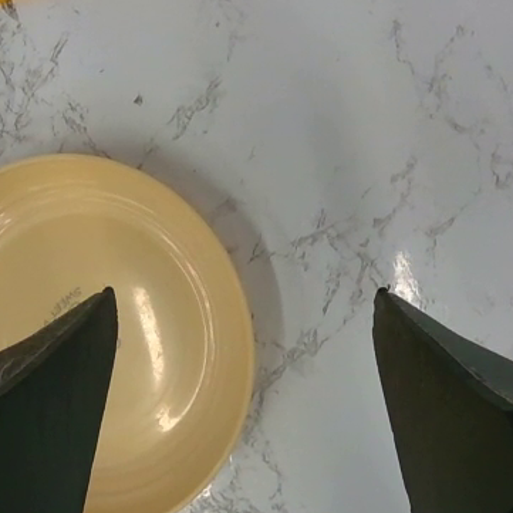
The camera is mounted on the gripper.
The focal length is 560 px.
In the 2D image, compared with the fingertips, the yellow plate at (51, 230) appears higher.
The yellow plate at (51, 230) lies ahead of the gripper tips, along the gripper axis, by 11.6 cm.
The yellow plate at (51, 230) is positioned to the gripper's left.
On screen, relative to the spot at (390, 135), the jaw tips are lower.
